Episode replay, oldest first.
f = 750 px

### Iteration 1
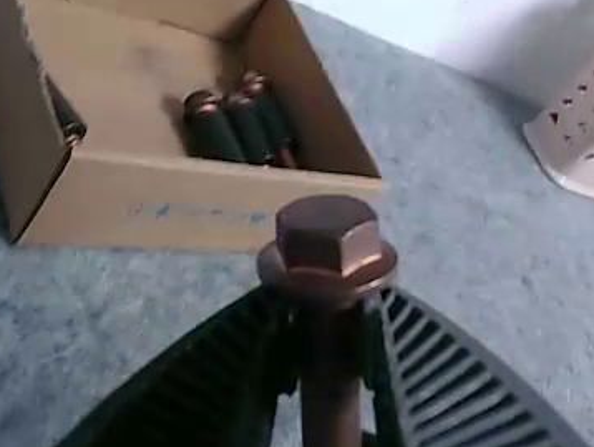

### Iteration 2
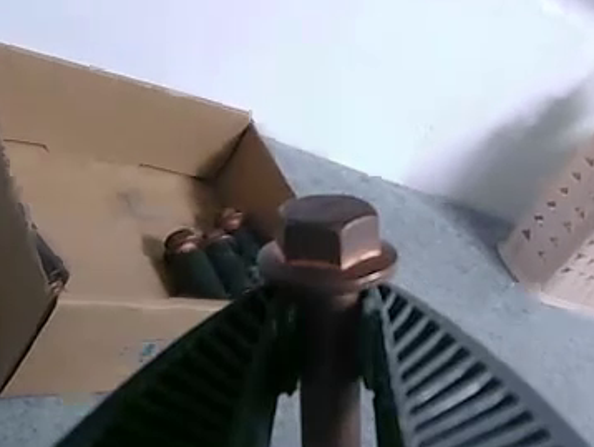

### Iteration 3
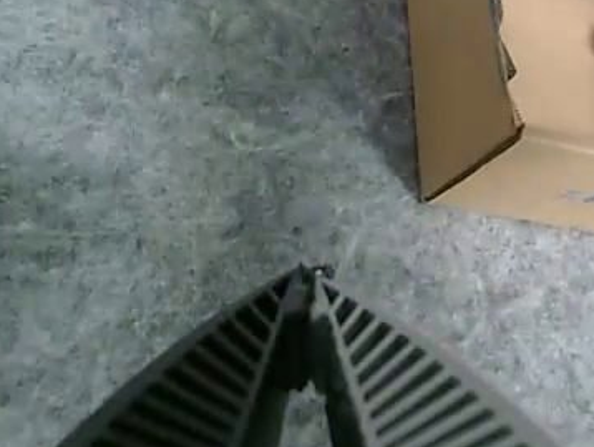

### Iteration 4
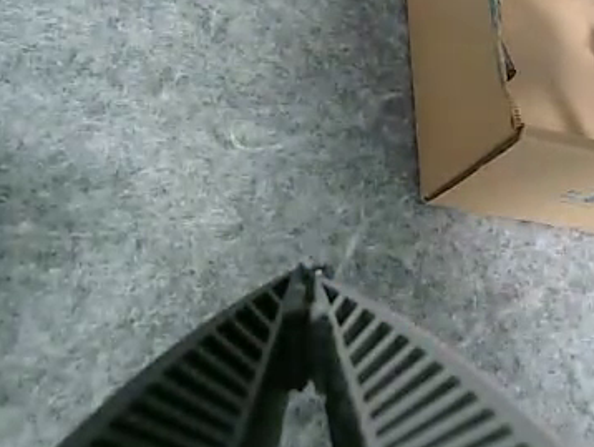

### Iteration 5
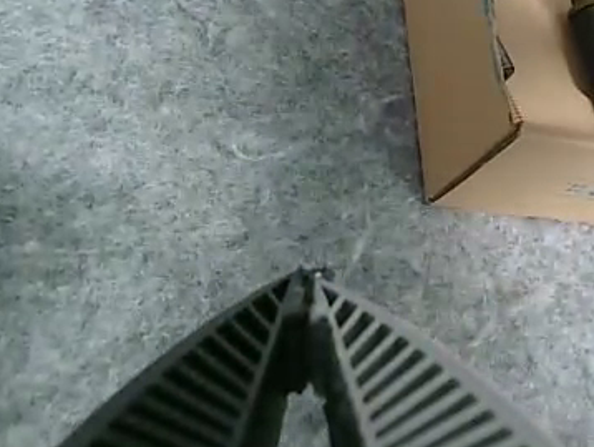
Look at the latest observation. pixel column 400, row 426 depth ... 0.094 metres
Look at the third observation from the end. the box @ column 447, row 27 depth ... 0.227 metres
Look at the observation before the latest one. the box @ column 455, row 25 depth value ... 0.222 metres
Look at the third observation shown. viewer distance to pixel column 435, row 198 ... 0.227 metres
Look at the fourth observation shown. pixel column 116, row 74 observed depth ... 0.210 metres
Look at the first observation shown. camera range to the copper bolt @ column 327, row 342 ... 0.111 metres
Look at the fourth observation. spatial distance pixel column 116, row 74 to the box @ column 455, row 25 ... 0.100 metres
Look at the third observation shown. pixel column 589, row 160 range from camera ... 0.199 metres
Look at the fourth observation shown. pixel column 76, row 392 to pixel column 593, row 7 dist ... 0.244 metres
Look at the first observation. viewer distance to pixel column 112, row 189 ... 0.262 metres
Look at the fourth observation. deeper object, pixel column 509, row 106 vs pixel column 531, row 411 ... pixel column 531, row 411
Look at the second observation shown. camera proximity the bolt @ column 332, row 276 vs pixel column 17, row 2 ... the bolt @ column 332, row 276
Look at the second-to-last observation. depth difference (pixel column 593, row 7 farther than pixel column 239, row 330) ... 0.179 metres
